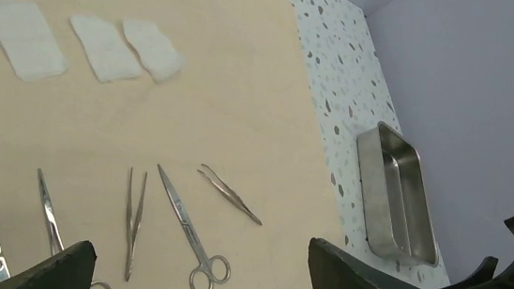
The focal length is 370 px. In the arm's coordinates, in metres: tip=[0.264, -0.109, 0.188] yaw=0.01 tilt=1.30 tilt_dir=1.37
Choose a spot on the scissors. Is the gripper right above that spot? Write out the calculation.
Scissors: at (206, 263)
Spot straight below the gripper: (68, 286)
Gap right in the picture ≈ 0.130 m
Gap up in the picture ≈ 0.033 m
Picture right, in the arm's axes = (cos(yaw), sin(yaw)) = (cos(0.01), sin(0.01)) = (1.000, 0.010)
Picture up, in the arm's axes = (-sin(yaw), cos(yaw)) = (-0.010, 1.000)
Move = gap right * picture right + gap up * picture up = 0.130 * (1.000, 0.010) + 0.033 * (-0.010, 1.000) = (0.130, 0.034) m
New position = tip + move = (0.264, -0.109) + (0.130, 0.034) = (0.394, -0.075) m
Length of the move = sqrt(0.130^2 + 0.034^2) = 0.134 m
Lined up (within 0.02 m)? 0.134 >= 0.02, so no
